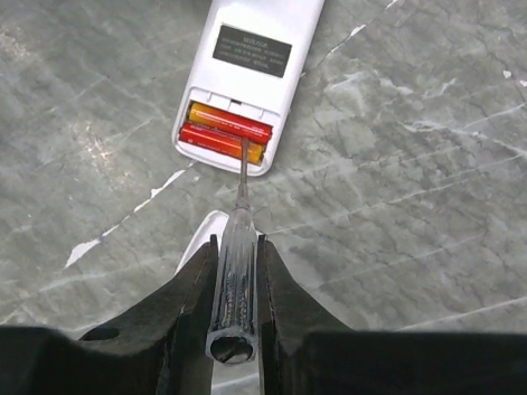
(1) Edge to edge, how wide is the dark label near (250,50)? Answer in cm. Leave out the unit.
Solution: 1.6
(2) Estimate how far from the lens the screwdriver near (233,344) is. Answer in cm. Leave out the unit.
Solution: 11.0
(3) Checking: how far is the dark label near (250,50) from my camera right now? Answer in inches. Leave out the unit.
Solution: 8.6
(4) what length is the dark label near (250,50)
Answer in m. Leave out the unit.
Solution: 0.036
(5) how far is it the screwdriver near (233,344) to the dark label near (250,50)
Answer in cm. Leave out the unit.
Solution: 15.5
